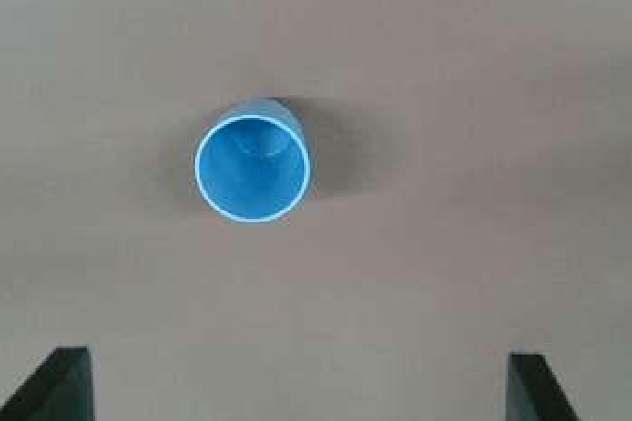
How far apart are the fingertips and the cup at (x=252, y=164)?
The gap is 42.0 centimetres.
